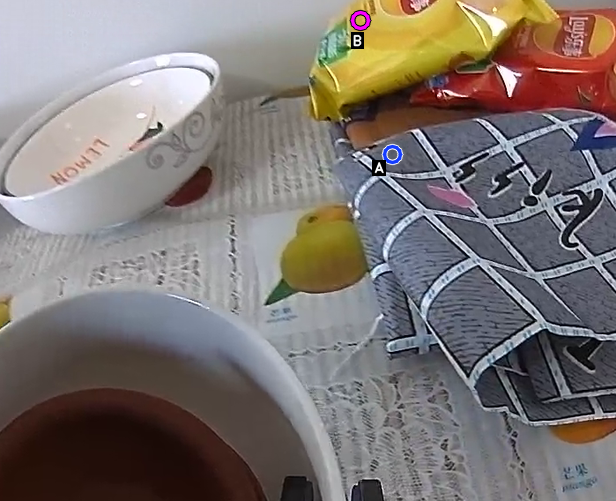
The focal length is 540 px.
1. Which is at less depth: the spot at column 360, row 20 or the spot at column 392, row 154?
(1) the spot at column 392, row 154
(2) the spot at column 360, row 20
1
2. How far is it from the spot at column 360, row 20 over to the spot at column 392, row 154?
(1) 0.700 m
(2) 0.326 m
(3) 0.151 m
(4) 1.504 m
3
